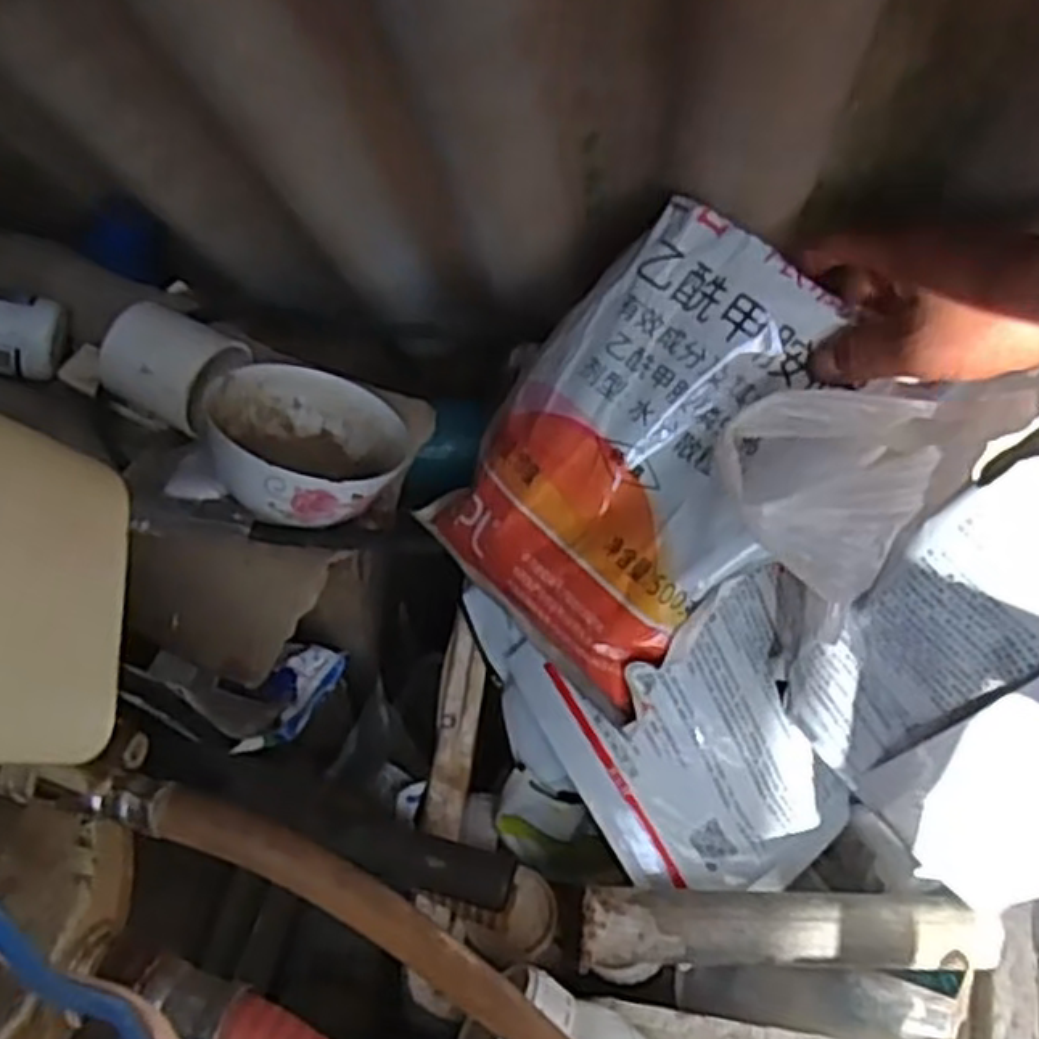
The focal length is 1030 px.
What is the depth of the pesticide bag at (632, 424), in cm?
52.1
